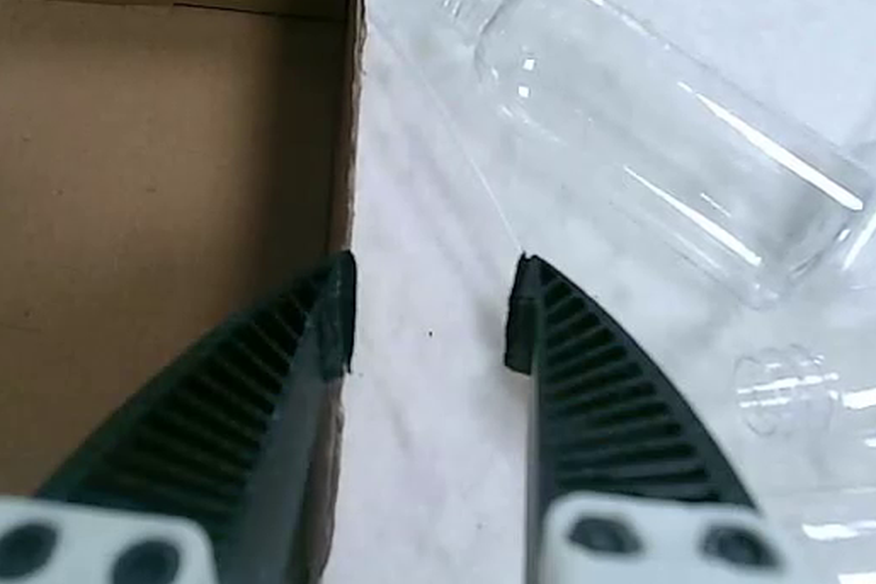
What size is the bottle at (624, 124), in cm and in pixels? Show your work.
True size ≈ 12.9 cm
Endpoints: (445, 10), (828, 255)
Apparent size = sqrt((828 - 445)^2 + (255 - 10)^2) = 455 px
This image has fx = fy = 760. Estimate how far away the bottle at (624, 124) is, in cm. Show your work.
Distance from the camera = focal length * true size / apparent size = 760 * 12.9 / 455 = 21.5 cm
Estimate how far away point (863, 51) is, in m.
0.244
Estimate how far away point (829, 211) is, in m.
0.216
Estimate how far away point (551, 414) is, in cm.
10.2
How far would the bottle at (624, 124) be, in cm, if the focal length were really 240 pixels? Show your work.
Distance from the camera = focal length * true size / apparent size = 240 * 12.9 / 455 = 6.8 cm
